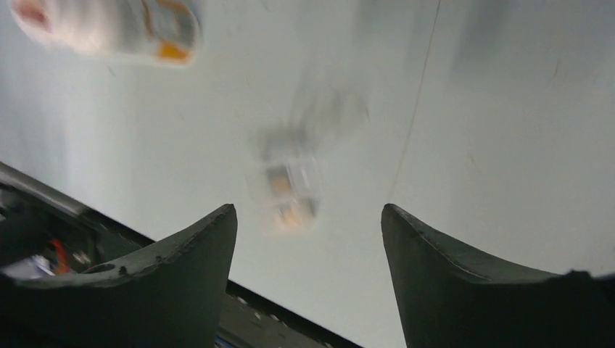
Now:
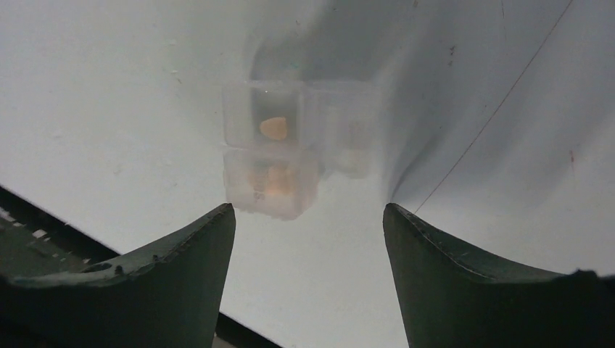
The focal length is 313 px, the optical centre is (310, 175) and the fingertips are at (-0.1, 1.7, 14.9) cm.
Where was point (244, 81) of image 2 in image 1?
[260, 165]
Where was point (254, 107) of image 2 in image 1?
[269, 178]
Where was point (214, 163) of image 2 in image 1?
[252, 219]
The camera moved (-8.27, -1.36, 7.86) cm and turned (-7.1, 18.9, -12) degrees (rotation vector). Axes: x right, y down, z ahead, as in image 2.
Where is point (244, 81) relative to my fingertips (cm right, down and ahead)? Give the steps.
Match in image 1: (260, 165)
Lens distortion: small
With the camera's turn undone = (260, 165) rotated by (7.1, -18.9, 12) degrees = (151, 99)
Disparity in x = 151 − 244 = -93 px
Pixels from centre = 151 − 310 = -159 px
Depth = (focal length × move right − pixels from centre × move ahead) / disparity = (313 × (-8.27) − (-159) × 7.86) / (-93) = (-2588.51 − (-1249.74)) / (-93) = -1338.77 / (-93) = 14.4 cm
Right of the camera = (x − centre x) × depth / focal length = (244 − 310) × 14.4 / 313 = -3.0 cm
Down from the camera = (y − centre y) × depth / focal length = (81 − 175) × 14.4 / 313 = -4.3 cm
Offset = (right, down, depth) − fingertips = (-3.0, -4.3, 14.4) − (-0.1, 1.7, 14.9) = (-2.9, -6.0, -0.5) cm
Between the fingers? no
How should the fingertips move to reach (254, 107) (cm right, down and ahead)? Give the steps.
Match in image 1: (269, 178)
Lens distortion: small
With the camera's turn undone = (269, 178) rotated by (7.1, -18.9, 12) degrees = (159, 116)
Disparity in x = 159 − 254 = -95 px
Pixels from centre = 159 − 310 = -151 px
Depth = (focal length × move right − pixels from centre × move ahead) / disparity = (313 × (-8.27) − (-151) × 7.86) / (-95) = (-2588.51 − (-1186.86)) / (-95) = -1401.65 / (-95) = 14.8 cm
Right of the camera = (x − centre x) × depth / focal length = (254 − 310) × 14.8 / 313 = -2.6 cm
Down from the camera = (y − centre y) × depth / focal length = (107 − 175) × 14.8 / 313 = -3.2 cm
Offset = (right, down, depth) − fingertips = (-2.6, -3.2, 14.8) − (-0.1, 1.7, 14.9) = (-2.5, -4.9, -0.1) cm
Between the fingers? no
